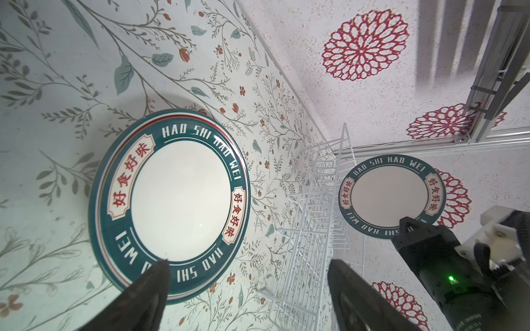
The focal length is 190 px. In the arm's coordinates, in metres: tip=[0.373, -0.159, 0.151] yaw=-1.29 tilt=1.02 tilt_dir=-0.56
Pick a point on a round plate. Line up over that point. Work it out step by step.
Round plate: pixel (170, 206)
Spot straight below the gripper: (138, 235)
Offset right in the image ~ 0.038 m
Offset up in the image ~ 0.023 m
Image right, in the arm's axes = (cos(yaw), sin(yaw)) = (cos(-1.29), sin(-1.29)) = (0.277, -0.961)
Image up, in the arm's axes = (-sin(yaw), cos(yaw)) = (0.961, 0.277)
Move = offset right * image right + offset up * image up = 0.038 * (0.277, -0.961) + 0.023 * (0.961, 0.277) = (0.033, -0.030) m
Goal = tip + move = (0.373, -0.159) + (0.033, -0.030) = (0.406, -0.189) m
Length of the move = sqrt(0.033**2 + (-0.030)**2) = 0.045 m
Lined up before moving (within 0.02 m)? 0.045 >= 0.02, so no
